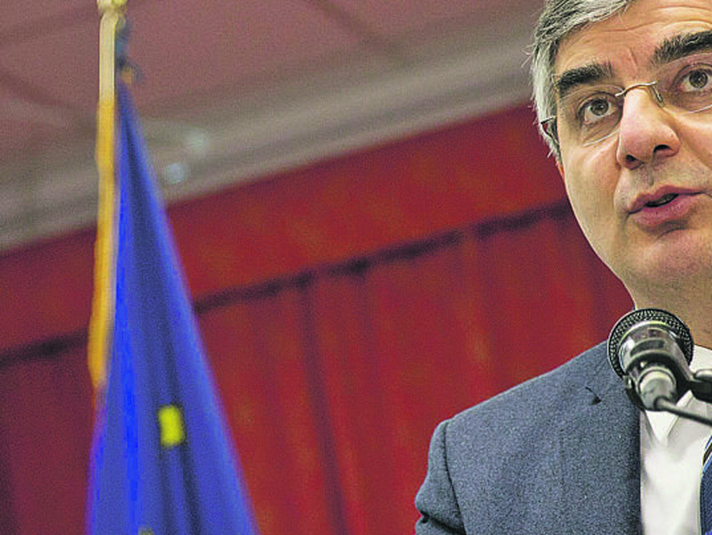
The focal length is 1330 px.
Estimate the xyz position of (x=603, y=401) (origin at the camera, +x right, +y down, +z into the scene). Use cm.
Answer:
(31, 17, 166)

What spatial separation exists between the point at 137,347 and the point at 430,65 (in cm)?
251

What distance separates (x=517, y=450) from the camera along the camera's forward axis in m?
1.69

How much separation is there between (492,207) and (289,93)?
2.97ft

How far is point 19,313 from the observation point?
5.72 m

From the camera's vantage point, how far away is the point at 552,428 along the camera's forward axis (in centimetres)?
168

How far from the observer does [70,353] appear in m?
5.69

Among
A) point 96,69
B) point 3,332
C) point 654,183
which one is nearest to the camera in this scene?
point 654,183

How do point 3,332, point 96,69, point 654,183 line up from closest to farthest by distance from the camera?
1. point 654,183
2. point 96,69
3. point 3,332

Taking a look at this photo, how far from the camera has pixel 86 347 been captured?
18.5 feet

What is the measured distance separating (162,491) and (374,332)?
263 cm

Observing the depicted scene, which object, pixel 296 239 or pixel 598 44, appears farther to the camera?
pixel 296 239

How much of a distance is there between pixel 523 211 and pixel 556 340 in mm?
510

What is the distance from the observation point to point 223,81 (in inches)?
198

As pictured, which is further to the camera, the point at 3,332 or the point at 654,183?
the point at 3,332

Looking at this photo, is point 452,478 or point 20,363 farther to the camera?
point 20,363

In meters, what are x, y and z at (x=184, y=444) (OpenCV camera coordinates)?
(-0.35, 0.36, 2.78)

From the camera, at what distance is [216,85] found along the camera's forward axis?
5.06m

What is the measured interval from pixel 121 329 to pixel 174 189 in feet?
8.77

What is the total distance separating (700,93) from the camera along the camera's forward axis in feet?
5.39

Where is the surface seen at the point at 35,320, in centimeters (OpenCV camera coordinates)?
(-133, 22, 570)

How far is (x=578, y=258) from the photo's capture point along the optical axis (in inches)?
197

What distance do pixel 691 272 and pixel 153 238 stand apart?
163 centimetres
